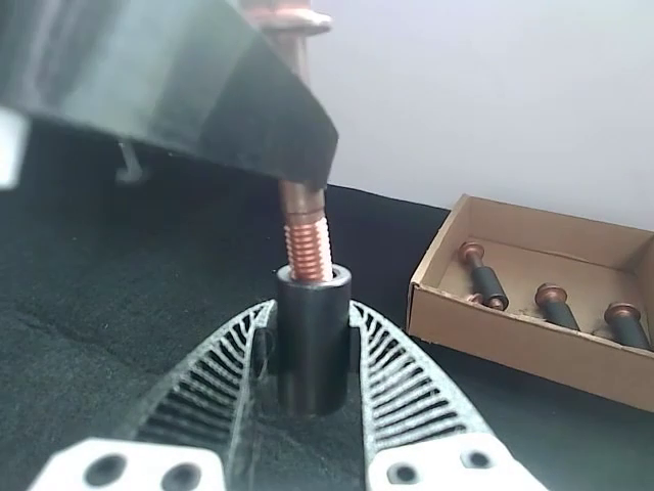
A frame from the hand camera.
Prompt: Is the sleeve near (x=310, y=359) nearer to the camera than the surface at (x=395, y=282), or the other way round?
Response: sleeve near (x=310, y=359)

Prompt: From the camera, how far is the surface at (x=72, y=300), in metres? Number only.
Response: 0.341

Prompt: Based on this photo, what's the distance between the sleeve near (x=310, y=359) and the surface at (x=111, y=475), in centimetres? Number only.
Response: 5.4

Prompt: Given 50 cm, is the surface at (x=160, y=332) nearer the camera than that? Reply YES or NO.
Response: YES

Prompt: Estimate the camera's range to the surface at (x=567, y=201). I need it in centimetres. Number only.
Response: 39.5

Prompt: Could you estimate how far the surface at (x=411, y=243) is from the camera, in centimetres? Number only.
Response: 40.6

